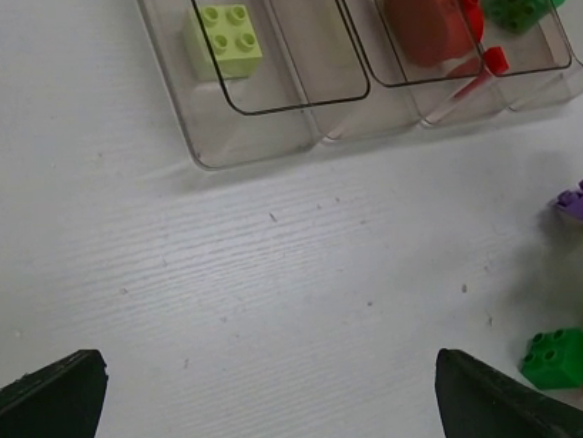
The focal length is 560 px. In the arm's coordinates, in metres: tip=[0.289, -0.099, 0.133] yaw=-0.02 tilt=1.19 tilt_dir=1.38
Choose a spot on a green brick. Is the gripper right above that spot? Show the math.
Green brick: pixel (513, 3)
Going straight down, the gripper lands at: (172, 400)
Error right in the image ≈ 0.223 m
Error up in the image ≈ 0.281 m
Image right, in the arm's axes = (cos(yaw), sin(yaw)) = (cos(-0.02), sin(-0.02)) = (1.000, -0.020)
Image up, in the arm's axes = (-sin(yaw), cos(yaw)) = (0.020, 1.000)
Move = error right × image right + error up × image up = 0.223 × (1.000, -0.020) + 0.281 × (0.020, 1.000) = (0.229, 0.277) m
New position = tip + move = (0.289, -0.099) + (0.229, 0.277) = (0.518, 0.178) m
Length of the move = √(0.229² + 0.277²) = 0.359 m
Lined up (within 0.02 m)? 0.359 ≥ 0.02, so no
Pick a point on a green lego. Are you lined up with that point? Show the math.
Green lego: pixel (228, 24)
Going straight down, the gripper lands at: (172, 400)
Error right in the image ≈ 0.015 m
Error up in the image ≈ 0.194 m
Image right, in the arm's axes = (cos(yaw), sin(yaw)) = (cos(-0.02), sin(-0.02)) = (1.000, -0.020)
Image up, in the arm's axes = (-sin(yaw), cos(yaw)) = (0.020, 1.000)
Move = error right × image right + error up × image up = 0.015 × (1.000, -0.020) + 0.194 × (0.020, 1.000) = (0.019, 0.194) m
New position = tip + move = (0.289, -0.099) + (0.019, 0.194) = (0.308, 0.095) m
Length of the move = √(0.019² + 0.194²) = 0.195 m
Lined up (within 0.02 m)? 0.195 ≥ 0.02, so no
